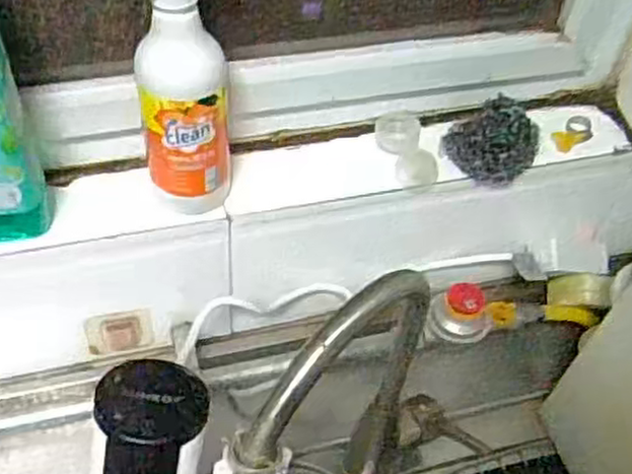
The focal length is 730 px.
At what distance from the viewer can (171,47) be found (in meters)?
0.499

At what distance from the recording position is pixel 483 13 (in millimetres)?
654

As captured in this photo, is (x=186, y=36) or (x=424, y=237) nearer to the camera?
(x=186, y=36)

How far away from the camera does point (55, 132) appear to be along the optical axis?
60.3 cm

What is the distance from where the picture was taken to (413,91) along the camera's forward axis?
698 mm

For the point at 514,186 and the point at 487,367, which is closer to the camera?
the point at 514,186

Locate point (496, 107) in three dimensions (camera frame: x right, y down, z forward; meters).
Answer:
(0.153, -0.109, 0.632)

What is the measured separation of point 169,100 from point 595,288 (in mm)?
444

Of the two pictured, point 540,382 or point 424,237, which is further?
point 540,382

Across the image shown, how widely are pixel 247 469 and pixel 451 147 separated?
367mm

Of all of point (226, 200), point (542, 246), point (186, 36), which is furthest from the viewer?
point (542, 246)

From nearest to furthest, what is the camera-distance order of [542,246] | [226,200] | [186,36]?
1. [186,36]
2. [226,200]
3. [542,246]

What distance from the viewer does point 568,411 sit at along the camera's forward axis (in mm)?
696

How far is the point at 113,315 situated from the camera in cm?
64.4

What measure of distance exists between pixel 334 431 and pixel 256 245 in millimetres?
259

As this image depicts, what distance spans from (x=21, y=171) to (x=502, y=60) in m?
0.423

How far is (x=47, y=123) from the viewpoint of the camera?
59.8 cm

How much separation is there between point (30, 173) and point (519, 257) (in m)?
0.457

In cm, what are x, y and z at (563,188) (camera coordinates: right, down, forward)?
(23.2, -4.5, 69.6)

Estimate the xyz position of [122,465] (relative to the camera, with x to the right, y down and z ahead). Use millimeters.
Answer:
(-106, 125, 387)

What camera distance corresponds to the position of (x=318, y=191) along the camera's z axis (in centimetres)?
64.8

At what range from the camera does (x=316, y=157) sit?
661 millimetres

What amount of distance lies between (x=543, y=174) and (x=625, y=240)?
0.560 ft
